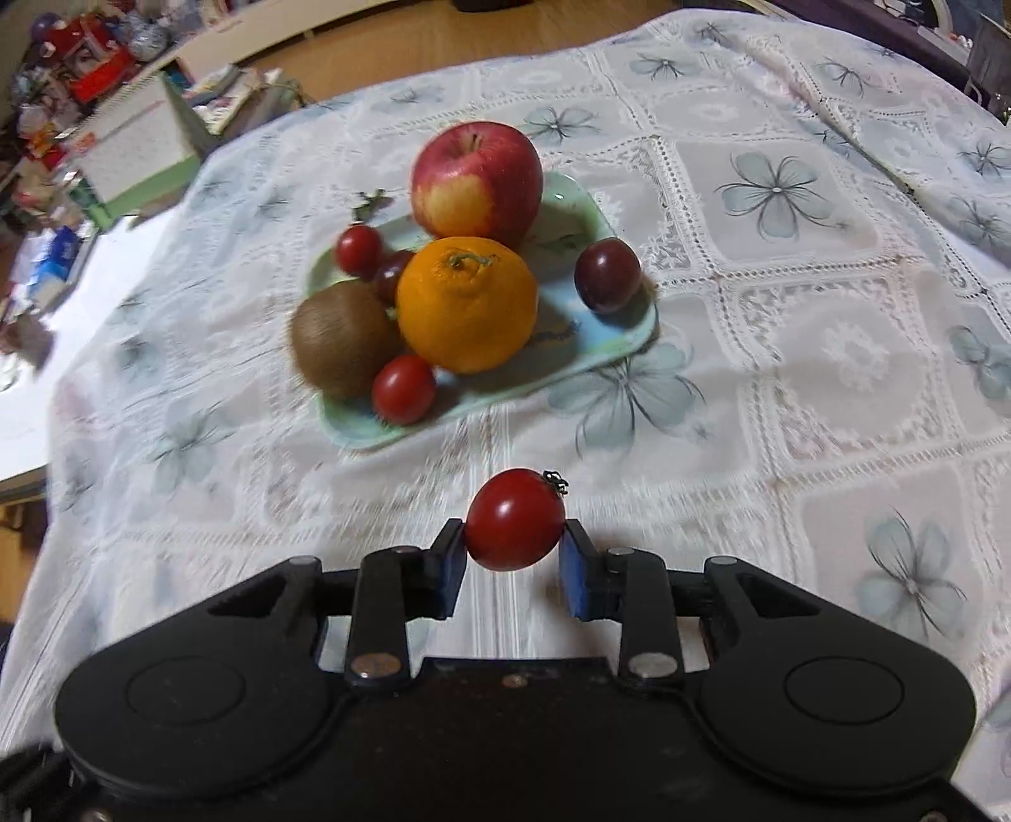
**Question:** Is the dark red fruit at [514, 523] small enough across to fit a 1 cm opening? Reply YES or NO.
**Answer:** NO

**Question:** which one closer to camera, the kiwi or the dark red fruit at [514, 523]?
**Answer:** The dark red fruit

